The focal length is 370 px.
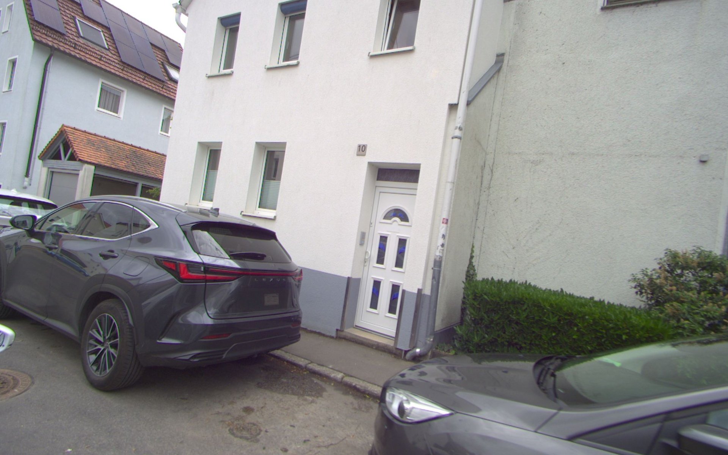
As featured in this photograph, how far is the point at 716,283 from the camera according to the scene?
12.5 ft

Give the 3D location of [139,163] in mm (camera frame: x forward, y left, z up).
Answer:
(14572, 8809, 2792)

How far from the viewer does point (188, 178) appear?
7.56m

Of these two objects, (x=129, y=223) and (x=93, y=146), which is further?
(x=93, y=146)

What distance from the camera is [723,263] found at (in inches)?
151

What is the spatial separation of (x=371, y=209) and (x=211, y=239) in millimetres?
2823

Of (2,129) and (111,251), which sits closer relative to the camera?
(111,251)

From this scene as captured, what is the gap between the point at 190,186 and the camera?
753 centimetres

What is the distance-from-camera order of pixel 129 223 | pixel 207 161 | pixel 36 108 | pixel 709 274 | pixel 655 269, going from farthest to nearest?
pixel 36 108 → pixel 207 161 → pixel 655 269 → pixel 709 274 → pixel 129 223

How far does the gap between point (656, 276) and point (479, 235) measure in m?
2.31

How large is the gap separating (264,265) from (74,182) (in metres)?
13.5

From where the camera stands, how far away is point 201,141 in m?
7.46

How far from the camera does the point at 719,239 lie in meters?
4.52

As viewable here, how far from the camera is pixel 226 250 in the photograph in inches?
135

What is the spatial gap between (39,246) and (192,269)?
2214 millimetres

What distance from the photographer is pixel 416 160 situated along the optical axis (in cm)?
505

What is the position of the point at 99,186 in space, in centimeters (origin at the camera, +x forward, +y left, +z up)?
(1568, 1113, 206)

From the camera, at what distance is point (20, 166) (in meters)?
15.4

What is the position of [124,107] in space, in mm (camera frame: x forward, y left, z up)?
(18424, 11896, 6153)

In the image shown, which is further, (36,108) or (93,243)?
(36,108)

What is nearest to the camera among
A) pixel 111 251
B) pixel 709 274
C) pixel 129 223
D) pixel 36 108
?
pixel 111 251

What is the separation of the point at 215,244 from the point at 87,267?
1.33 m

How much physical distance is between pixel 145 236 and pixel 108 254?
1.30 ft
